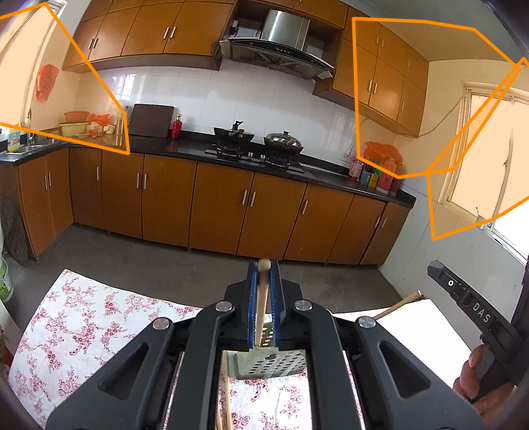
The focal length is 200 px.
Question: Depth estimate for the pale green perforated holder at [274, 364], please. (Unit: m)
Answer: The range from the camera to the pale green perforated holder at [274, 364] is 0.24 m.

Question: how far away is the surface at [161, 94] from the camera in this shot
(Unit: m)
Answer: From the viewpoint of this photo, the surface at [161, 94] is 1.42 m away.

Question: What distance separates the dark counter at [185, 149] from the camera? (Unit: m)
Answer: From where the picture was taken, the dark counter at [185, 149] is about 1.27 m away.

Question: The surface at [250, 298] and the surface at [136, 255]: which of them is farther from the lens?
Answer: Of the surface at [250, 298] and the surface at [136, 255], the one with the larger depth is the surface at [136, 255].

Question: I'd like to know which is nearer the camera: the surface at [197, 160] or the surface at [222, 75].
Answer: Of the surface at [197, 160] and the surface at [222, 75], the one in front from the camera's view is the surface at [197, 160].

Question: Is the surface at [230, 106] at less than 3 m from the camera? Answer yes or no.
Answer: yes

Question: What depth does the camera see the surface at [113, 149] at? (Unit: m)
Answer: The surface at [113, 149] sits 1.06 m from the camera.

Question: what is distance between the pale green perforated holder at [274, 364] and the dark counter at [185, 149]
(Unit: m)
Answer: The Euclidean distance from the pale green perforated holder at [274, 364] to the dark counter at [185, 149] measures 1.35 m.

